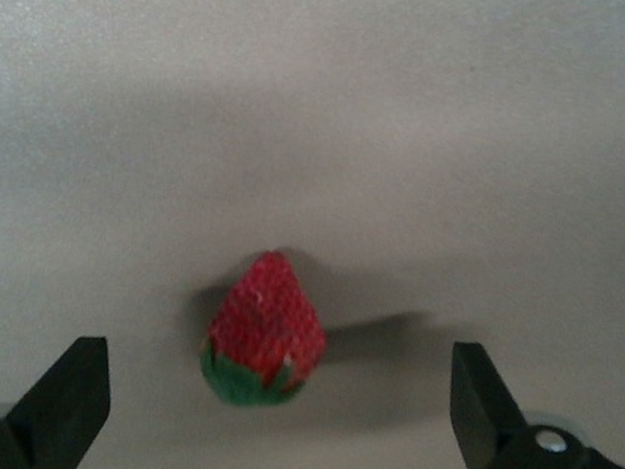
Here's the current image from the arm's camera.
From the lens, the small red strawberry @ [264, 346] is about 14.8cm away.
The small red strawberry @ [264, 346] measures 3.0cm across.
